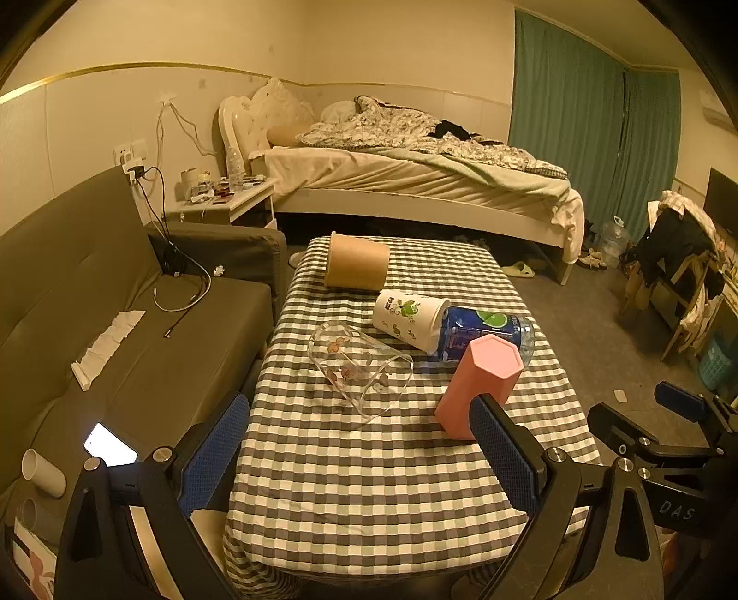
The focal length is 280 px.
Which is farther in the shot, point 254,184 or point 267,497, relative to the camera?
point 254,184

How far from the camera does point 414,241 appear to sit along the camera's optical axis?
59.7 cm

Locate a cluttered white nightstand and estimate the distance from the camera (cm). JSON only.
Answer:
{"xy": [228, 202], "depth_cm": 97.6}

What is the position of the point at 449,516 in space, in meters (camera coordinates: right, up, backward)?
(0.079, -0.173, -0.192)

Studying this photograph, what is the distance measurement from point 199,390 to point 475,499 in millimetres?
547

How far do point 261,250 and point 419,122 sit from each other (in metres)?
1.527

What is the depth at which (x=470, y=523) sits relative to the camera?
0.607 feet

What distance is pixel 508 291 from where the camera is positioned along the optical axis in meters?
0.464

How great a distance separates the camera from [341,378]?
312 millimetres

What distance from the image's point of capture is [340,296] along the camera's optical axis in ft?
1.409

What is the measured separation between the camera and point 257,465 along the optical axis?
0.225 metres

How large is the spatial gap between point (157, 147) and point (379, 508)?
137.9 centimetres

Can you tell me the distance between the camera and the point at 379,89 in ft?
6.885

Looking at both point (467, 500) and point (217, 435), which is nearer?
point (217, 435)

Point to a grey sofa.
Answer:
[92, 300]

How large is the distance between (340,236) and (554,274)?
177.3 centimetres

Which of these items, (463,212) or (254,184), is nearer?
(254,184)

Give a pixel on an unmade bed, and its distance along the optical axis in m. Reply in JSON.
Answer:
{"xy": [415, 170], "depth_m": 1.281}

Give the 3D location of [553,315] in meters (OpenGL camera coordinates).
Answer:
(1.037, 0.006, -1.249)

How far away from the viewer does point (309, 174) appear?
1.367 m
